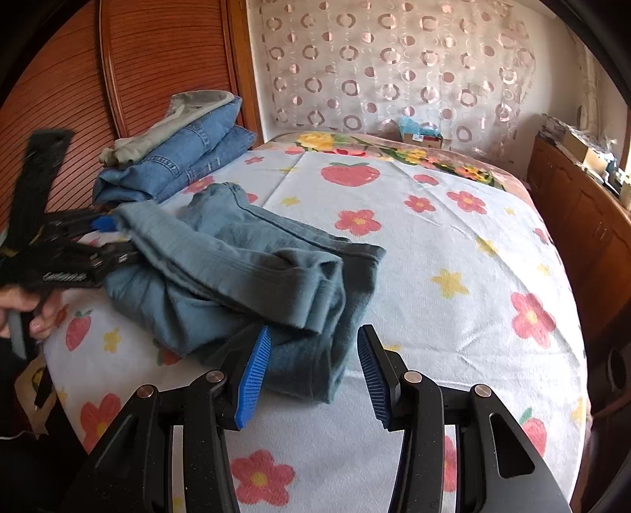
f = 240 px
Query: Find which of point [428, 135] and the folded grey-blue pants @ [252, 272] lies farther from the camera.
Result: Point [428, 135] is farther.
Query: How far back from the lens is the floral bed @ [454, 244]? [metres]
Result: 0.207 metres from the camera.
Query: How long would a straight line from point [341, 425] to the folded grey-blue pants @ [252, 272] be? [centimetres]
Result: Approximately 10.5 centimetres.
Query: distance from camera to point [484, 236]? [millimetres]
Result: Close to 214 millimetres.
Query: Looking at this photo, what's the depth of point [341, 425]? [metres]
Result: Estimated at 0.114 metres.
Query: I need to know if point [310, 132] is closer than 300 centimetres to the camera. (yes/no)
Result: Yes
